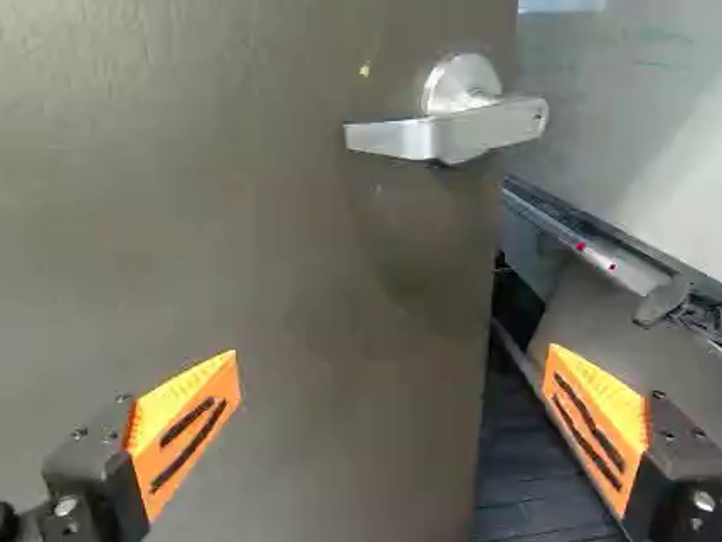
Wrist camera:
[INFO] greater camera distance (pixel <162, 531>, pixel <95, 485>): pixel <162, 531>
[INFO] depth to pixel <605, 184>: 85 cm
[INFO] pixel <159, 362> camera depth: 24 cm
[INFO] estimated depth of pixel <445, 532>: 55 cm
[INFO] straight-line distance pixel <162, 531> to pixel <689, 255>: 81 cm
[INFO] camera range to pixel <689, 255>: 65 cm
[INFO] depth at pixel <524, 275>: 184 cm
